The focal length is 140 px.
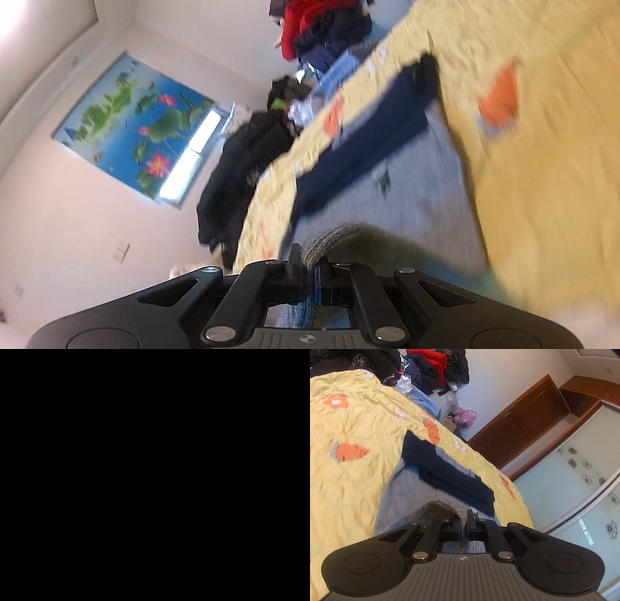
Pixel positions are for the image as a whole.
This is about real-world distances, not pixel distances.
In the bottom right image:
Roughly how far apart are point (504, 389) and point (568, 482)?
1.801 m

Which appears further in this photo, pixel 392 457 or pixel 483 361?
pixel 483 361

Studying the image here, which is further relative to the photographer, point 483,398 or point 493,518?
point 483,398

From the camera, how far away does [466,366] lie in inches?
66.92

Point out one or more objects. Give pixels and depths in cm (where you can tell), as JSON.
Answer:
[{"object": "brown wooden door", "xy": [523, 426], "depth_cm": 239.4}, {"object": "dark navy band", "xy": [446, 473]}, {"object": "small grey knit garment", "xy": [410, 492], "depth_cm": 30.8}, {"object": "yellow flowered bedspread", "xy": [354, 426], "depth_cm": 27.2}]

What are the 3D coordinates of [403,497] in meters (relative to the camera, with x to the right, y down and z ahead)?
(-0.125, 0.040, 0.284)

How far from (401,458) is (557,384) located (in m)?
2.944

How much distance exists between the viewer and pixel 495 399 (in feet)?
7.045

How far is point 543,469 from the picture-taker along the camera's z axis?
1419mm

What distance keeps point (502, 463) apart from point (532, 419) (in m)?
1.084

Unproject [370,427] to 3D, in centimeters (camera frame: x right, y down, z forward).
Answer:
(-25.0, -13.4, 31.4)

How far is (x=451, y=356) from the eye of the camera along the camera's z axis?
1313 millimetres

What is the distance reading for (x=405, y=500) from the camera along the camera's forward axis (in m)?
0.283

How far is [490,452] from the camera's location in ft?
8.918

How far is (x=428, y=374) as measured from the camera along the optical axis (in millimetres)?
1259

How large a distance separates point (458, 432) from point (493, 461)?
1028mm

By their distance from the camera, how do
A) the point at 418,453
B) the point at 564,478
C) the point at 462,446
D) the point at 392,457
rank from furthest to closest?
the point at 564,478 > the point at 462,446 > the point at 418,453 > the point at 392,457

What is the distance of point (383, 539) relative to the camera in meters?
0.070
